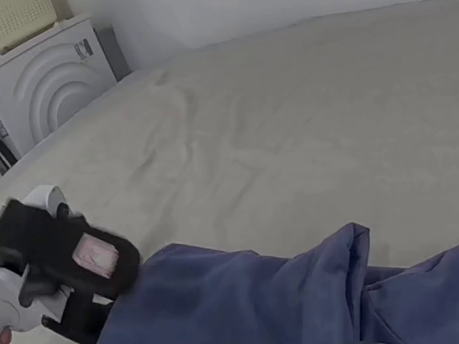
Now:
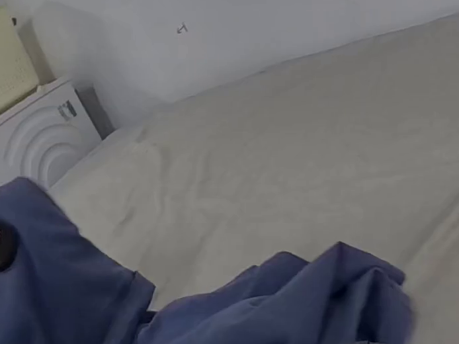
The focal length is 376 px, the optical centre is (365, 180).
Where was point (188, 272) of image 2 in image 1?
[224, 227]
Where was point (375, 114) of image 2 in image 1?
[434, 77]
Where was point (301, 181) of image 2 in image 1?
[357, 139]
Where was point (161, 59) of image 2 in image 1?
[188, 4]
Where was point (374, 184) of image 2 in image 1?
[443, 150]
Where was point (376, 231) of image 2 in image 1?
[453, 203]
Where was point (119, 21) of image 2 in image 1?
out of view
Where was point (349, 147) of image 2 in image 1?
[409, 109]
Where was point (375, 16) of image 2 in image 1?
out of view
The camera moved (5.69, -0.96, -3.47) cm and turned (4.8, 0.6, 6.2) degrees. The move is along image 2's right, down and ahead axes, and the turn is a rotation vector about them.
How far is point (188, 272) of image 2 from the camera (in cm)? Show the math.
Match in image 1: (224, 227)
Lens distortion: too large to triangulate
Depth by eye ≈ 35.2 cm
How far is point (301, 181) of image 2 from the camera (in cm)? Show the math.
Match in image 1: (357, 139)
Lens distortion: small
Without the rotation = (357, 139) rotated by (-4.8, -0.6, -6.2) degrees = (350, 172)
Parallax in x = 350 - 301 = 49 px
Pixels from centre = 350 - 365 = -15 px
Depth = (focal length × move right - pixels from centre × move ahead) / parallax = (376 × 5.69 - (-15) × (-3.47)) / 49 = (2139.44 - 52.05) / 49 = 2087.39 / 49 = 42.6 cm
